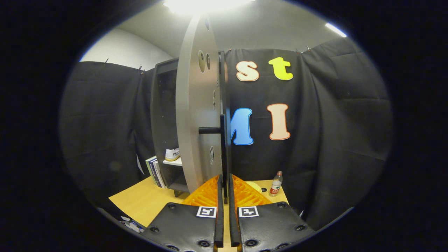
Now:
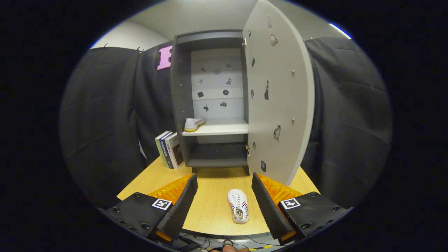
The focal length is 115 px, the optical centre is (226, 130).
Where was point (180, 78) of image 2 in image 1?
[161, 110]
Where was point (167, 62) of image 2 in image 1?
hidden
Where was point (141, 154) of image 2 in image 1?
[139, 169]
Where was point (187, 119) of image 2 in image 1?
[167, 150]
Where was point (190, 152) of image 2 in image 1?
[174, 177]
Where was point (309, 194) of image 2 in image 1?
on the gripper
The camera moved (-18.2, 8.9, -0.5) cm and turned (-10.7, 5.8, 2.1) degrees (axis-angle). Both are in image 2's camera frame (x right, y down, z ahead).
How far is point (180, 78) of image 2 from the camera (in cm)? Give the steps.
Same point in image 1: (161, 110)
Lens distortion: too large to triangulate
Estimated depth ≈ 50.5 cm
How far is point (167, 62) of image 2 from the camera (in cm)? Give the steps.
Same point in image 1: hidden, so can't triangulate
Estimated depth ≈ 69.9 cm
